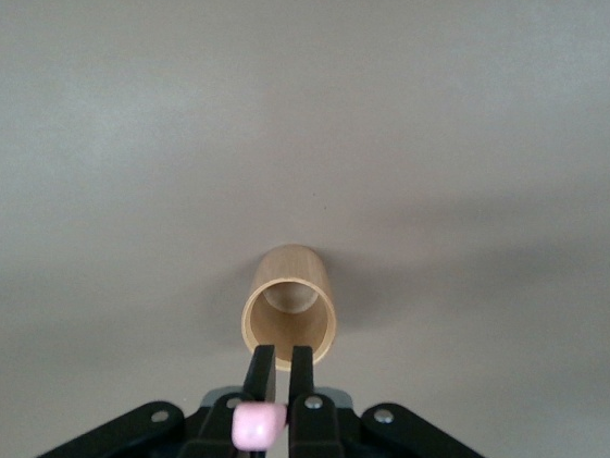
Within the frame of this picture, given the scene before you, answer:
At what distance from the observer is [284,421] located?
116 mm

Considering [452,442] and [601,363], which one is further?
[601,363]

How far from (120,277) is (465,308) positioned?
399 mm

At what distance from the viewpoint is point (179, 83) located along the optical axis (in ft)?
1.426

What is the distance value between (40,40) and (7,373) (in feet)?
1.254

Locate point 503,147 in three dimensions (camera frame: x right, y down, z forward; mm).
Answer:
(216, -88, 447)

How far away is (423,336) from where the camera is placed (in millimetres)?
496

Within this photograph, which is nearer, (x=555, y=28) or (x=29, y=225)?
(x=555, y=28)

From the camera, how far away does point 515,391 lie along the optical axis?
51.1cm

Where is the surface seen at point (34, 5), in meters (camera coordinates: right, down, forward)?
(-0.272, -0.224, 0.419)

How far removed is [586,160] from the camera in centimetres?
45.0

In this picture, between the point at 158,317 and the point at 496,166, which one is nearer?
the point at 496,166

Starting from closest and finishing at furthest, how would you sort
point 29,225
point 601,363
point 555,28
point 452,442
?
point 452,442 → point 555,28 → point 29,225 → point 601,363

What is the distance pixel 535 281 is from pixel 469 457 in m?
0.448

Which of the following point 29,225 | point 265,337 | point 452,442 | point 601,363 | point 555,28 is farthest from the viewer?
point 601,363

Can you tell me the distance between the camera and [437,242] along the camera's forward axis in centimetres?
47.0

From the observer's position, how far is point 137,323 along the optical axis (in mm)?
493

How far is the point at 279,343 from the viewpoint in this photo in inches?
15.68

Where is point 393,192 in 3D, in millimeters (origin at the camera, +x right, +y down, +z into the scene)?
(97, -41, 459)

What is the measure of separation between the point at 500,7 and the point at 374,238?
0.273 m

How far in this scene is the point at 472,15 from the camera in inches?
16.49

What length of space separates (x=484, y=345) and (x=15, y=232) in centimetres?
55.3

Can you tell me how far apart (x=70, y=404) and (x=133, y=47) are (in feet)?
1.383
